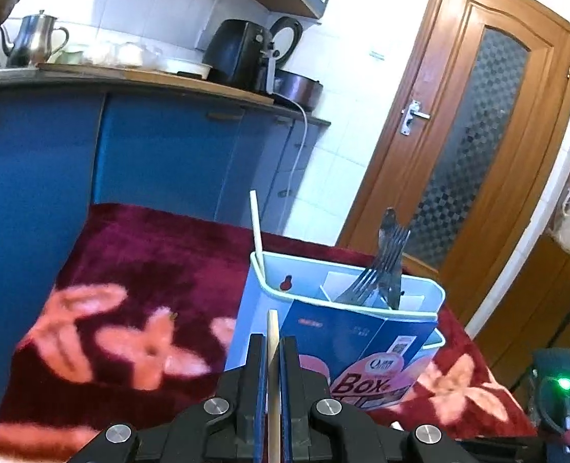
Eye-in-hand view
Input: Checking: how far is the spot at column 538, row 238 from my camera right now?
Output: 115.5 centimetres
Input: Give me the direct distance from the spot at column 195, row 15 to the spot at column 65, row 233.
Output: 108.0 centimetres
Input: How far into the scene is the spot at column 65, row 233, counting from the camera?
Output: 47.5 centimetres
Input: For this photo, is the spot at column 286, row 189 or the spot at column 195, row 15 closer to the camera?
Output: the spot at column 195, row 15
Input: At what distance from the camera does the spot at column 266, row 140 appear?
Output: 107.7 centimetres
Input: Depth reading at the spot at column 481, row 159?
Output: 129.0 centimetres
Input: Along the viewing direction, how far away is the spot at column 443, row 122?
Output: 130.7 centimetres
